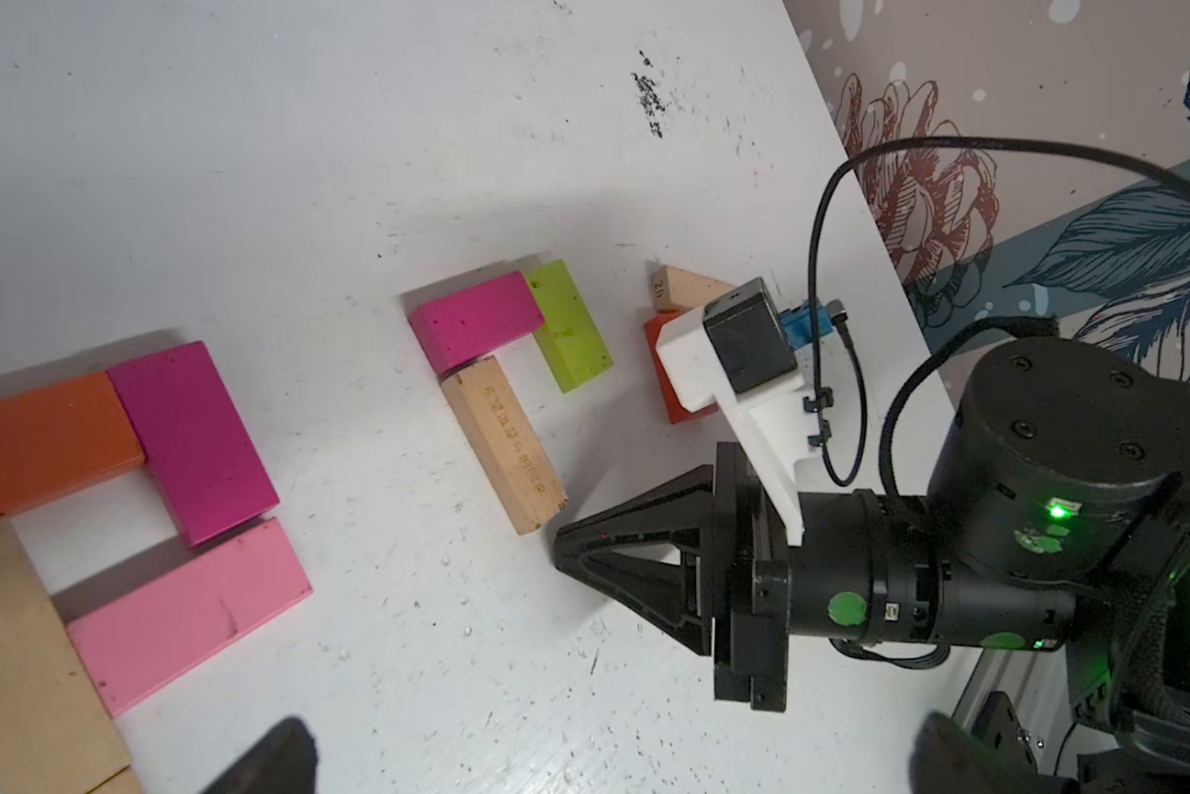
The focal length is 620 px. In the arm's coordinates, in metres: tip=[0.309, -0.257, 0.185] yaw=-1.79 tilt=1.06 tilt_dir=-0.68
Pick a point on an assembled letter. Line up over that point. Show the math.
Assembled letter: pixel (189, 434)
Spot straight below the gripper: (309, 712)
Error right in the image ≈ -0.058 m
Error up in the image ≈ 0.079 m
Image right, in the arm's axes = (cos(yaw), sin(yaw)) = (cos(-1.79), sin(-1.79)) = (-0.217, -0.976)
Image up, in the arm's axes = (-sin(yaw), cos(yaw)) = (0.976, -0.217)
Move = error right × image right + error up × image up = -0.058 × (-0.217, -0.976) + 0.079 × (0.976, -0.217) = (0.090, 0.039) m
New position = tip + move = (0.309, -0.257) + (0.090, 0.039) = (0.399, -0.218) m
Length of the move = √(0.090² + 0.039²) = 0.098 m
Already lined up (within 0.02 m)? 0.098 ≥ 0.02, so no
